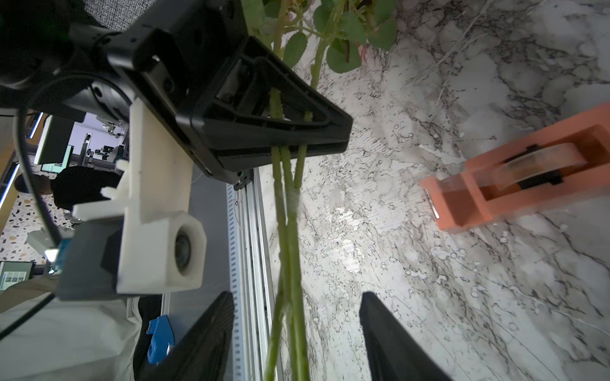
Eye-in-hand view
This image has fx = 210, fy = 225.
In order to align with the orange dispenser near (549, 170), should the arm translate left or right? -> right
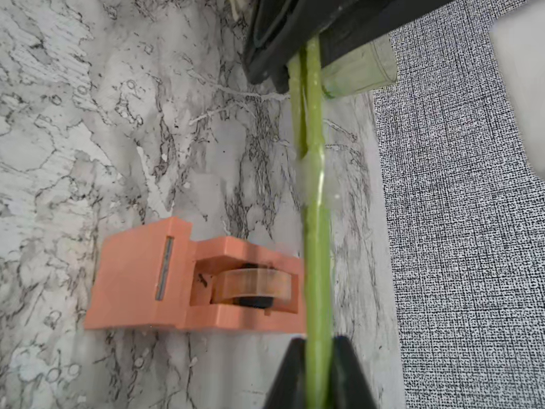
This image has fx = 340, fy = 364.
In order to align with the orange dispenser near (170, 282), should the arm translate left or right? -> left
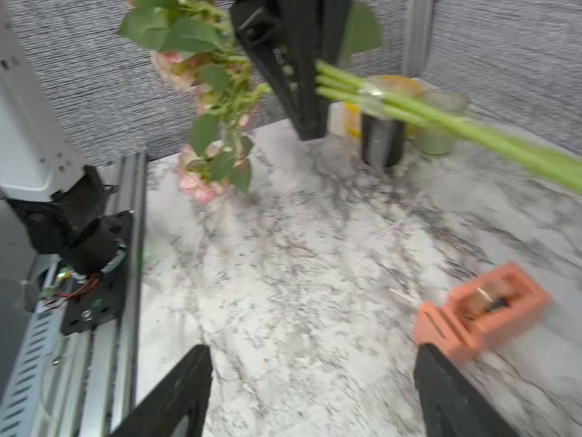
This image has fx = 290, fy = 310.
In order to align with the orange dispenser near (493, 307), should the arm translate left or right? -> right
